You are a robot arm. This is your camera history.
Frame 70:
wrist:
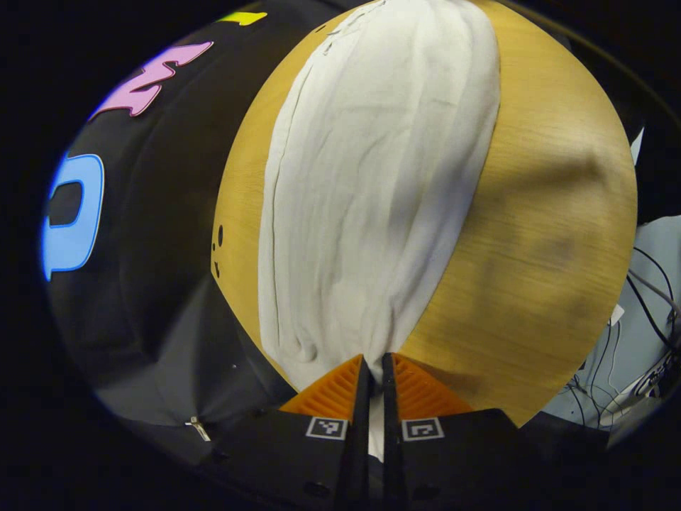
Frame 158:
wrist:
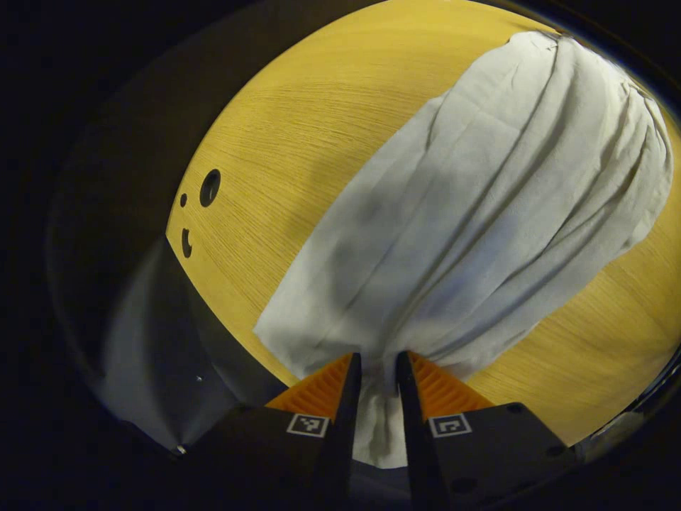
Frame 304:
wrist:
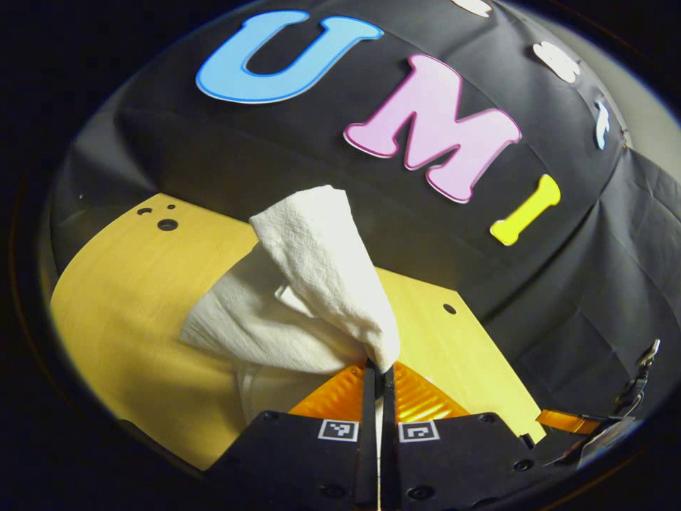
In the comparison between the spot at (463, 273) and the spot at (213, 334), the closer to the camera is the spot at (213, 334).
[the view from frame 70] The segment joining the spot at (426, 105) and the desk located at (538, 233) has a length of 4.2 inches.
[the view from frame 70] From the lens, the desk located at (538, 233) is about 2.9 inches away.
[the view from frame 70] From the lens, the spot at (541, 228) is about 2.8 inches away.
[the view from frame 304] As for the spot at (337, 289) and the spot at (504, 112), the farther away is the spot at (504, 112).
